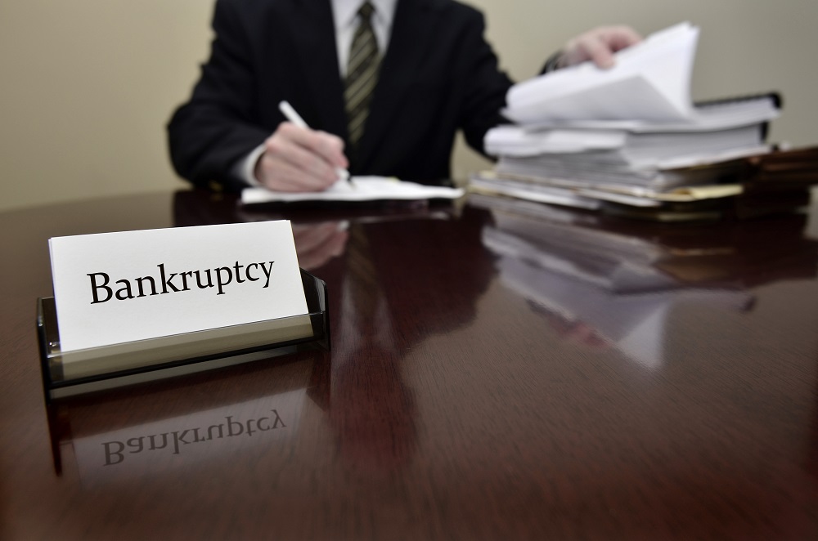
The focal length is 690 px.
### How long is the white pen at 303,124 in reality? Tell me briefly.
Maybe 129mm.

### What is the longest dimension of the white paper on desk at 356,191? Tell me briefly.
About 259mm.

